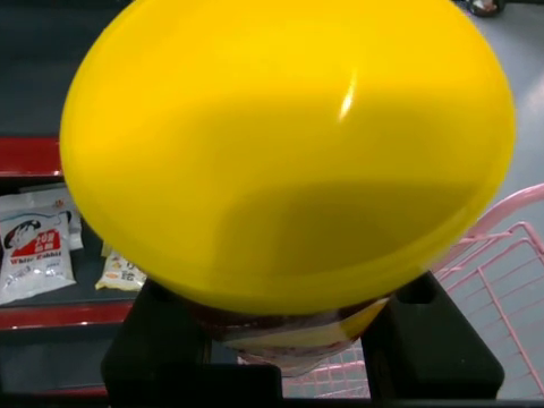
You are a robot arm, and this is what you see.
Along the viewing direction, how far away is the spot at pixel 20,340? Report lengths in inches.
38.0
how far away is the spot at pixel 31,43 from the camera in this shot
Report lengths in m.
0.468
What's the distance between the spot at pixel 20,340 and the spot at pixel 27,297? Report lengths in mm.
428
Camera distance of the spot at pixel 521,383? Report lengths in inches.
48.4
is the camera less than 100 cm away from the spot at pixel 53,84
yes
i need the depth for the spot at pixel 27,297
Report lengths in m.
0.663
